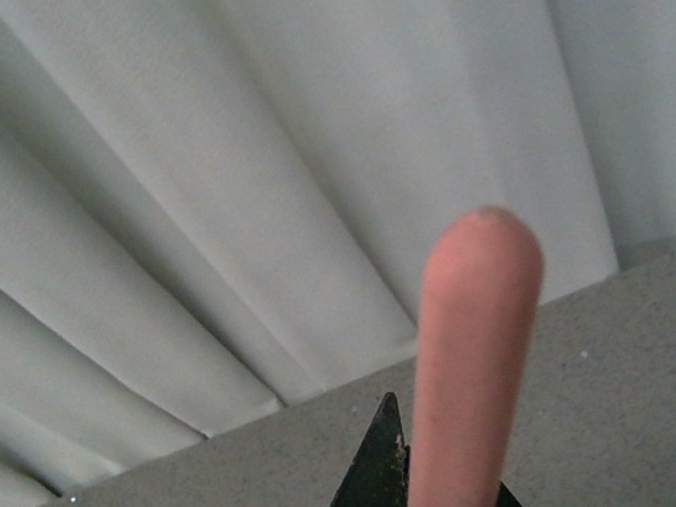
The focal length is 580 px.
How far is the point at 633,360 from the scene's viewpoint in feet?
1.32

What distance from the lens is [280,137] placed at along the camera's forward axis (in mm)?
358

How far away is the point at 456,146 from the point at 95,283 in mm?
253

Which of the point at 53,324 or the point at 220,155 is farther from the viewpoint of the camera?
the point at 53,324

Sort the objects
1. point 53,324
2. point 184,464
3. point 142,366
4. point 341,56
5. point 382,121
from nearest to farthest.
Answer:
point 341,56, point 382,121, point 53,324, point 142,366, point 184,464

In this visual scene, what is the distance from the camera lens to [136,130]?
1.041ft

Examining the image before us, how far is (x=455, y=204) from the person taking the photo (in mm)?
405

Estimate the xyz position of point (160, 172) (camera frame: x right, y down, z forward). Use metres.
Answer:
(-0.102, -0.046, 0.336)

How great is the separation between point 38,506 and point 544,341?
51.9 centimetres

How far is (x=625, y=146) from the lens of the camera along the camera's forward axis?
0.42 meters

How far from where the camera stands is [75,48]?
287 millimetres

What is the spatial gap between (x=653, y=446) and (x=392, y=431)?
34.6 centimetres

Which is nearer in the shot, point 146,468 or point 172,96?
point 172,96

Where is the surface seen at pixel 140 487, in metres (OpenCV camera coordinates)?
(-0.185, 0.219, 0.533)

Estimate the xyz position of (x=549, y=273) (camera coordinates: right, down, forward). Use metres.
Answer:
(0.164, 0.015, 0.448)

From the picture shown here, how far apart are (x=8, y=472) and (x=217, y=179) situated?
1.390 feet

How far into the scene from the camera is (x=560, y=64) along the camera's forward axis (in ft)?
1.15

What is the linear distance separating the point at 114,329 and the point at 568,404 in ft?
1.07

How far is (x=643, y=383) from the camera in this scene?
0.39m

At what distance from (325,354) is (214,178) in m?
0.19

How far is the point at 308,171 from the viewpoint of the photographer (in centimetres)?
38.2

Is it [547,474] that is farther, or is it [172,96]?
[547,474]

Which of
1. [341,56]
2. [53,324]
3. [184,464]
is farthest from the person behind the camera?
[184,464]
